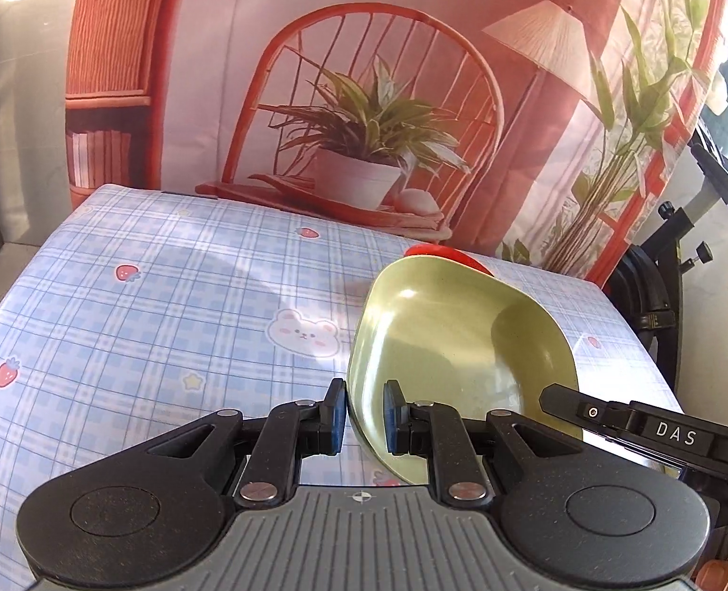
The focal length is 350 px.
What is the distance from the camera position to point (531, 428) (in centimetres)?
8.3

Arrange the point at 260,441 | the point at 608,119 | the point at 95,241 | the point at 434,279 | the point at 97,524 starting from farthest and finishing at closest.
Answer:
the point at 608,119
the point at 95,241
the point at 434,279
the point at 260,441
the point at 97,524

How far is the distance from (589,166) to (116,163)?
0.873m

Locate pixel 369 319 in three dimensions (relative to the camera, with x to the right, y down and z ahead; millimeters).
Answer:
(3, 13, 186)

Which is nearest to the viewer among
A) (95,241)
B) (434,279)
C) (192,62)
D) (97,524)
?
(97,524)

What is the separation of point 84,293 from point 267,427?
30.3 cm

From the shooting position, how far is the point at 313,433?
9.5 centimetres

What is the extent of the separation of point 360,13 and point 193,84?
258 mm

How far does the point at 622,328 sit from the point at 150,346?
2.366 feet

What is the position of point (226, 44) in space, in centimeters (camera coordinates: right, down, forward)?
(-19.3, -35.5, 37.7)

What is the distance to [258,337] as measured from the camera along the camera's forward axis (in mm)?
299

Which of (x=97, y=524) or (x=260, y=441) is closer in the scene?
(x=97, y=524)

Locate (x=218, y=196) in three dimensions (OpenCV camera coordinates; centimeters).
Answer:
(-24.7, -17.0, 55.1)

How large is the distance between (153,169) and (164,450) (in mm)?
560

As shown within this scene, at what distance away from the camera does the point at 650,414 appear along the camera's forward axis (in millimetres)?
115

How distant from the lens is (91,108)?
1.230ft

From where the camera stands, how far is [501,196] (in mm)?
622

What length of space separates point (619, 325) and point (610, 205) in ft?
0.942

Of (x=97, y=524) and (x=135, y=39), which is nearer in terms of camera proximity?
(x=97, y=524)

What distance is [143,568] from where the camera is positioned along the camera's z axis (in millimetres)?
33

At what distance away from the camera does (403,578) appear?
0.038 meters

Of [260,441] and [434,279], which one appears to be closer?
[260,441]

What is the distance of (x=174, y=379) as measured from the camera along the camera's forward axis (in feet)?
0.786
